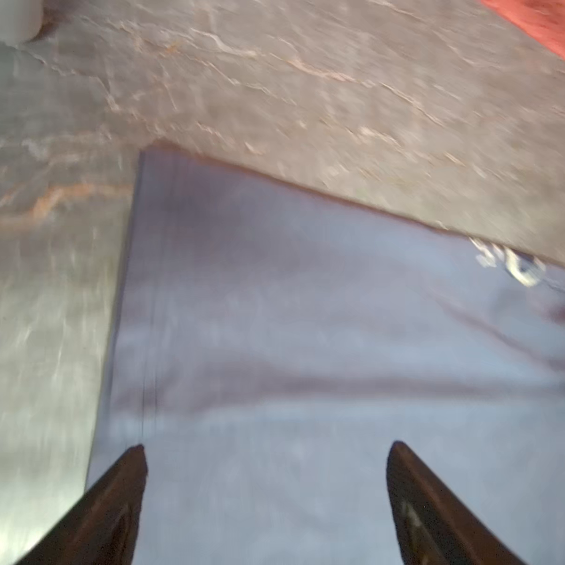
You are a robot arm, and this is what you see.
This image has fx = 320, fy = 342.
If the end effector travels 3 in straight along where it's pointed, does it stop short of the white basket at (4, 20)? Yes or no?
yes

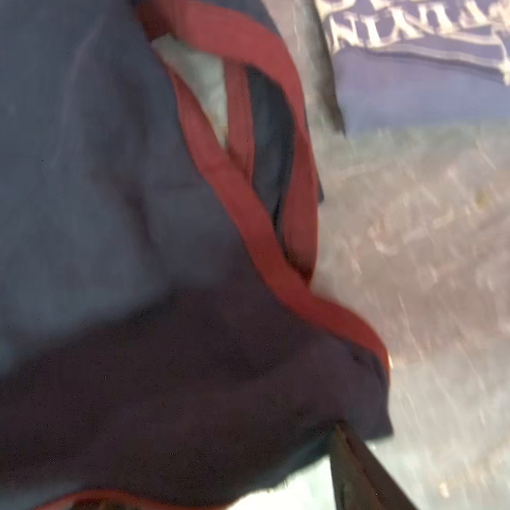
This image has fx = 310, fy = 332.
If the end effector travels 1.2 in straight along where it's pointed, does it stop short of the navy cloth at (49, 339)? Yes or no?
yes

